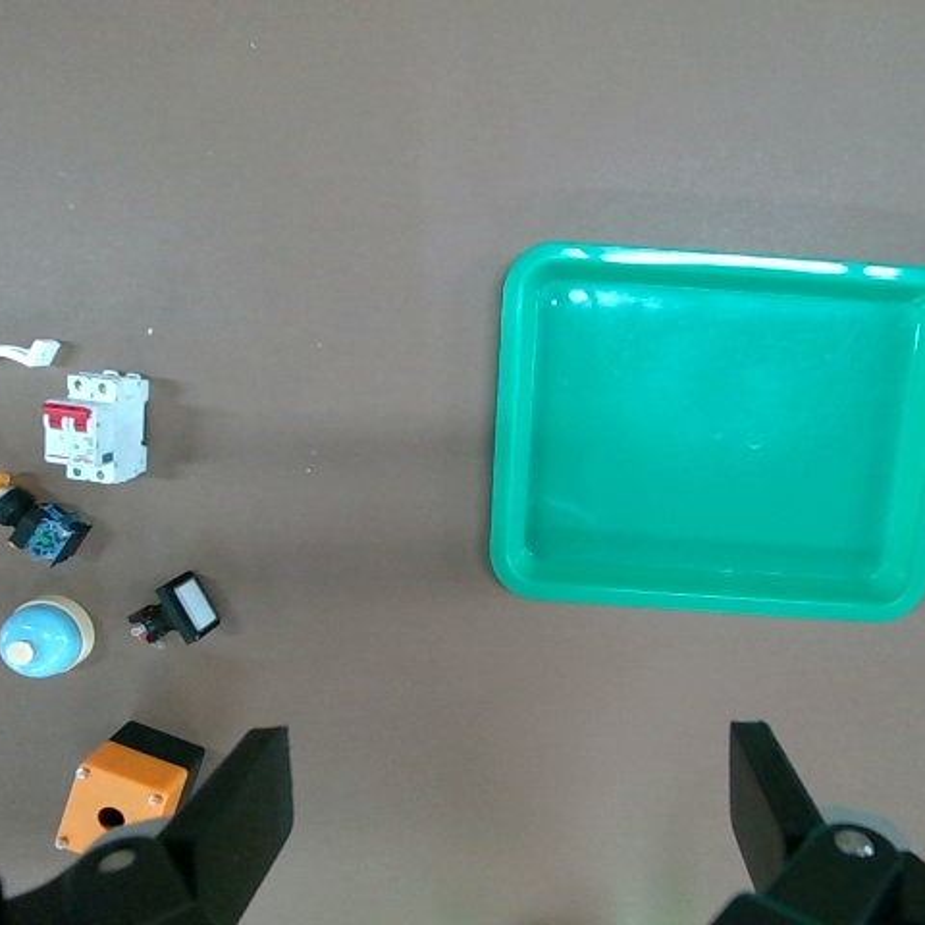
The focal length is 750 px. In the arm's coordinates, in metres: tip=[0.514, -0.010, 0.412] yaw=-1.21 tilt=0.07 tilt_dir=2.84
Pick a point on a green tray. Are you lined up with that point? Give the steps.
Green tray: at (723, 424)
Going straight down, the gripper lands at: (563, 449)
Error right in the image ~ 0.122 m
Error up in the image ~ 0.018 m
Image right, in the arm's axes = (cos(yaw), sin(yaw)) = (cos(-1.21), sin(-1.21)) = (0.353, -0.936)
Image up, in the arm's axes = (-sin(yaw), cos(yaw)) = (0.936, 0.353)
Move = error right * image right + error up * image up = 0.122 * (0.353, -0.936) + 0.018 * (0.936, 0.353) = (0.060, -0.108) m
New position = tip + move = (0.514, -0.010) + (0.060, -0.108) = (0.574, -0.118) m
Distance to move = sqrt(0.060**2 + (-0.108)**2) = 0.124 m
Lined up (within 0.02 m)? 0.124 >= 0.02, so no
